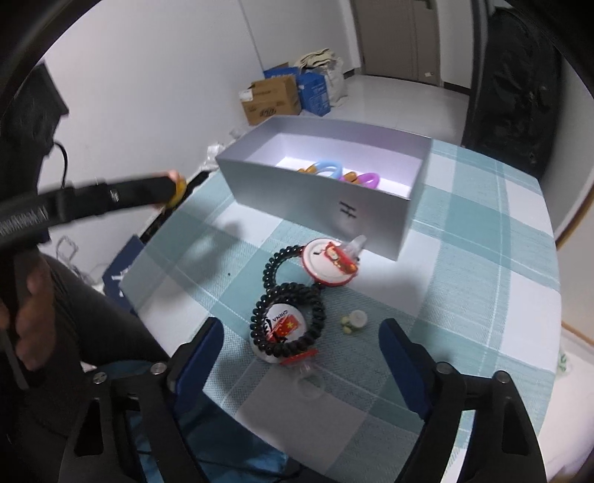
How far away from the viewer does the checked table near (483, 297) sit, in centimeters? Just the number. 13.3
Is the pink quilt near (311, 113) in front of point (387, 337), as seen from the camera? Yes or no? not found
